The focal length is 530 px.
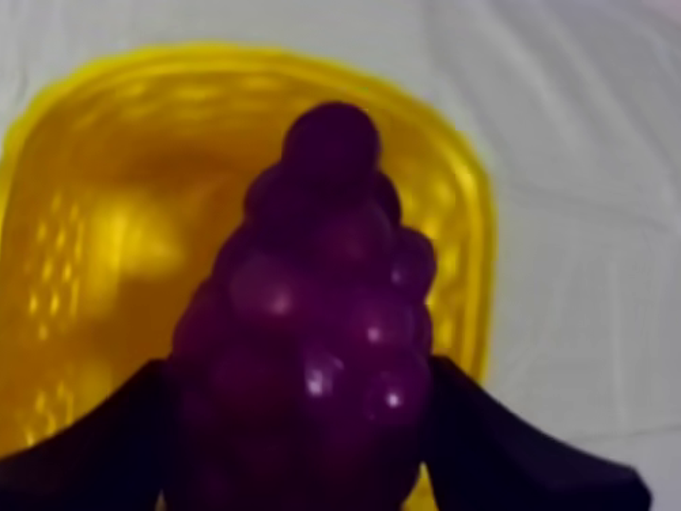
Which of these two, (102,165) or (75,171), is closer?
(75,171)

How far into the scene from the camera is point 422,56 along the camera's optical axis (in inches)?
12.22

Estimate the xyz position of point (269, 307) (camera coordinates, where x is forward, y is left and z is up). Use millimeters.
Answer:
(98, 13, -10)

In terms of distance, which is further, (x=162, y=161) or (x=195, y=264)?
(x=195, y=264)

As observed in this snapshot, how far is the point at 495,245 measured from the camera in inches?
12.62

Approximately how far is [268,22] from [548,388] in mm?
292

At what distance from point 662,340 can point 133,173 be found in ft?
1.33

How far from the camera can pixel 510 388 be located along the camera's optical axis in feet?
1.05

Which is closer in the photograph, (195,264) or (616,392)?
(195,264)

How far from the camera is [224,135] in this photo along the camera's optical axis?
22.0cm

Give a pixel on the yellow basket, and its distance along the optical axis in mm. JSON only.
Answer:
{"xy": [3, 272], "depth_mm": 134}

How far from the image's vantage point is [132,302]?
24.8cm

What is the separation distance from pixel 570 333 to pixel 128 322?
28.1 centimetres

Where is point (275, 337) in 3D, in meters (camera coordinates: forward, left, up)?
(0.097, 0.012, -0.015)

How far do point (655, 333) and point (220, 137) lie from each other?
361mm

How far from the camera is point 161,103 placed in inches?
7.29

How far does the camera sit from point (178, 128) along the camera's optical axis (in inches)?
8.10

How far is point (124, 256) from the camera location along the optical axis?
0.809ft
